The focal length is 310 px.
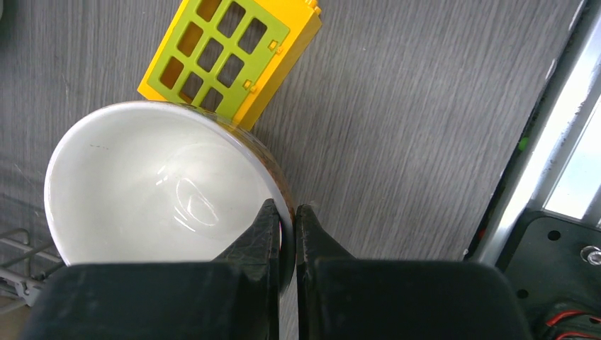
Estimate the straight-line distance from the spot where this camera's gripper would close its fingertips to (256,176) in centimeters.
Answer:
2.9

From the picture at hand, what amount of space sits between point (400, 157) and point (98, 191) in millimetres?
168

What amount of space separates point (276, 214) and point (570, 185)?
17.0 cm

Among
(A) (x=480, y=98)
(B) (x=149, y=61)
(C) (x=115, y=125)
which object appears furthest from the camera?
(B) (x=149, y=61)

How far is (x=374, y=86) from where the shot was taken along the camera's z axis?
18.3cm

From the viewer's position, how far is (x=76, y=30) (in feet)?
0.711

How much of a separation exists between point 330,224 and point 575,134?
147mm

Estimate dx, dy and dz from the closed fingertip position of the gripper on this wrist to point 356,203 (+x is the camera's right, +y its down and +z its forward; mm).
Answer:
(42, 2, 52)

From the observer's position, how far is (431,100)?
179 millimetres

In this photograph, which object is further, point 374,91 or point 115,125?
point 374,91

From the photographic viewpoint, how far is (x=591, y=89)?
159 mm

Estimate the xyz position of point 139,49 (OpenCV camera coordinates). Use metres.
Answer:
(-0.108, -0.086, 0.210)

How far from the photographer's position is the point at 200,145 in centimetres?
16.4

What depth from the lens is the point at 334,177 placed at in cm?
20.1

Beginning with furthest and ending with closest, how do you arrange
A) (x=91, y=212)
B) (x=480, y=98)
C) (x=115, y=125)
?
(x=480, y=98)
(x=91, y=212)
(x=115, y=125)

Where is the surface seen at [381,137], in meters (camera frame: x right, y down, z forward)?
(0.052, -0.023, 0.189)

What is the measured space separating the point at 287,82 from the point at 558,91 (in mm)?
150

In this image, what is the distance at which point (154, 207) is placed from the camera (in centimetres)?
17.2

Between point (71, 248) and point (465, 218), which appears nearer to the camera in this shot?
point (71, 248)

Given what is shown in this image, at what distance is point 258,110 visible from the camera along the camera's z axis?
0.605ft

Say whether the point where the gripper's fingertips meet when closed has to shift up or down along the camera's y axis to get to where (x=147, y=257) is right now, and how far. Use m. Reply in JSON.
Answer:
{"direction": "down", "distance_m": 0.028}

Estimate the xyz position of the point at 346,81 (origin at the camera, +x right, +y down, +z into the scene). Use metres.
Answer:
(0.030, -0.056, 0.186)

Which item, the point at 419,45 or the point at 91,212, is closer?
the point at 91,212

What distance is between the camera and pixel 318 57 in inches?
7.34

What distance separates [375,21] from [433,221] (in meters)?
0.126

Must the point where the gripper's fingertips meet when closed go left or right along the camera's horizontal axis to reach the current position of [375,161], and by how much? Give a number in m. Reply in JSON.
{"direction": "right", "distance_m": 0.053}

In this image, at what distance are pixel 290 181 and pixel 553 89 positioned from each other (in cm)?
15.8
